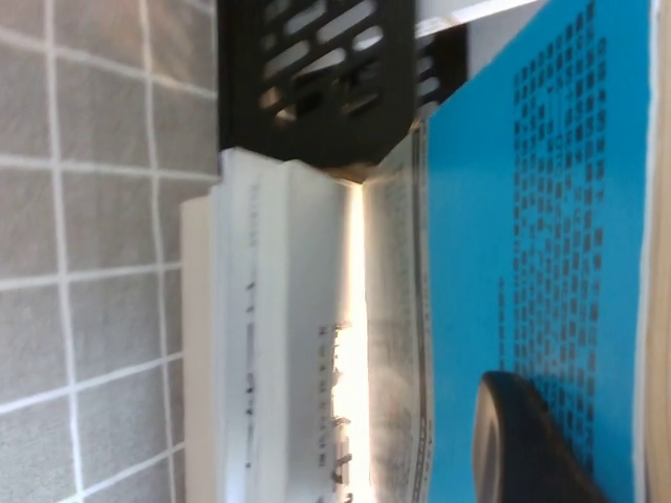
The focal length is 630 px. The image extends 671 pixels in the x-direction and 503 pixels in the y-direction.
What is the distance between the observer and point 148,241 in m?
0.28

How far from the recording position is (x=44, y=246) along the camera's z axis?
24.1 cm

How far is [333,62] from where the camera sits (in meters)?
0.28

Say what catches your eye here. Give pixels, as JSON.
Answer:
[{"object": "blue cover", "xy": [535, 210]}]

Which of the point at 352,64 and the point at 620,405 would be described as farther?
the point at 352,64

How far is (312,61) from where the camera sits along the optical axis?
0.29 meters

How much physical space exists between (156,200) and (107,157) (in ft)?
0.10

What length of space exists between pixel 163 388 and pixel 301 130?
0.433ft

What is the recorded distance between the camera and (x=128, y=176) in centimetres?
27.1

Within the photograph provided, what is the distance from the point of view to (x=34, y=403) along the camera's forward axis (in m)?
0.23

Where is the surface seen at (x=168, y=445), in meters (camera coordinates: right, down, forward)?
(-0.071, 0.081, 0.276)

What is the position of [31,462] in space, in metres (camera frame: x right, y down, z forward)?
(-0.105, 0.071, 0.224)

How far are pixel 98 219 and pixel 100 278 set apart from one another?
24mm

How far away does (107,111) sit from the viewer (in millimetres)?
269

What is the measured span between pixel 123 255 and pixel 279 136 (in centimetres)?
9.2

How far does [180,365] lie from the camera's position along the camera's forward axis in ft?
0.94

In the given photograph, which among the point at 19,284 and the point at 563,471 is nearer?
the point at 563,471
